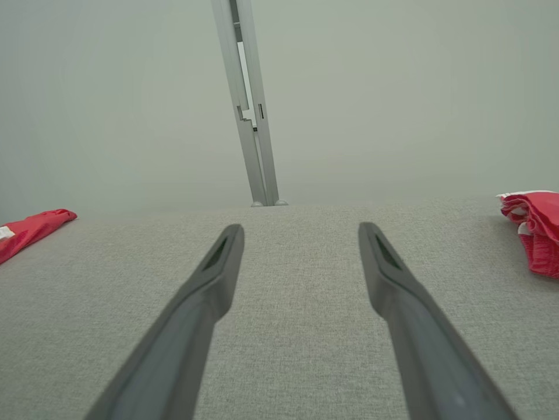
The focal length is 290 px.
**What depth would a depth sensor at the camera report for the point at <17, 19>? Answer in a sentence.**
Along the camera's viewing axis, the point at <17, 19> is 690 mm out.

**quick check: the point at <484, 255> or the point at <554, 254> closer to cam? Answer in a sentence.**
Between the point at <484, 255> and the point at <554, 254>, the one that comes first in depth is the point at <554, 254>.

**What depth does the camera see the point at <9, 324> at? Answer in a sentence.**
Measured from the camera, the point at <9, 324> is 308 mm away.

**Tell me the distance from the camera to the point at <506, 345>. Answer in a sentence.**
From the look of it, the point at <506, 345> is 210 mm from the camera.

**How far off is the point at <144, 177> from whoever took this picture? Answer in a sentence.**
The z-distance from the camera to the point at <144, 177> is 840 mm.

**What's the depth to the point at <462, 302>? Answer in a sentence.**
The estimated depth of the point at <462, 302> from the camera is 252 mm.

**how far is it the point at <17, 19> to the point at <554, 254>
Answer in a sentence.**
In the real scene, the point at <17, 19> and the point at <554, 254> are separated by 1128 mm, point to point.

